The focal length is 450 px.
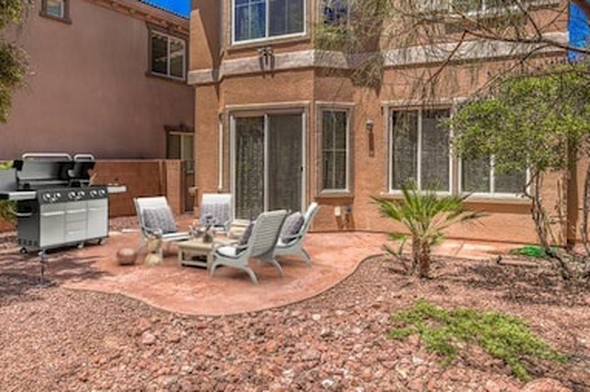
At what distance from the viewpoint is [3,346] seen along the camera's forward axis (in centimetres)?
511

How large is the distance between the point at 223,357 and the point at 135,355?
2.99ft

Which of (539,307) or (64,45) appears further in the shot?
(64,45)

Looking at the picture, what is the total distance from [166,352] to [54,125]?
1242 cm

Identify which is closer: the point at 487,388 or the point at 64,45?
the point at 487,388

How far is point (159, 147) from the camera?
18.5 meters

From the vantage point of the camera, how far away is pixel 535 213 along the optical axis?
26.2 ft

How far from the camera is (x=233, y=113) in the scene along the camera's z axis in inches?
475

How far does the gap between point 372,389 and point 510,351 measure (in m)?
1.60

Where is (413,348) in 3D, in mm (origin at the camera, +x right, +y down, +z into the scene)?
(1251, 1581, 4874)

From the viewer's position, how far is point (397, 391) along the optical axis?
4142 mm

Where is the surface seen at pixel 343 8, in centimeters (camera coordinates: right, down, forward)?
(43, -166, 383)

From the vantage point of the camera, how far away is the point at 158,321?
18.4 feet

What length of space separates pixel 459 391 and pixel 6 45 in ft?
29.8

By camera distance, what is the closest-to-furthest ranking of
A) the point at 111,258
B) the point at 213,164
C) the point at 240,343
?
the point at 240,343
the point at 111,258
the point at 213,164

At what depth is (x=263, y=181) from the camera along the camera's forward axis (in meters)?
11.9

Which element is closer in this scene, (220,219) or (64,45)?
(220,219)

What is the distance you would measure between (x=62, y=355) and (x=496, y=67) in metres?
5.07

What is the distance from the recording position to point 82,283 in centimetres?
737

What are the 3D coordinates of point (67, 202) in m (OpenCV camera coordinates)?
(-4.61, 0.10, 9.41)

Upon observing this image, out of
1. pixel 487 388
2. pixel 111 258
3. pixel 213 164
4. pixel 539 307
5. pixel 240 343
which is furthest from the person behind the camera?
pixel 213 164

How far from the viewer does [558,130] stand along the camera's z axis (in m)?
6.35

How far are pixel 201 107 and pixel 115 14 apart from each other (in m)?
6.27
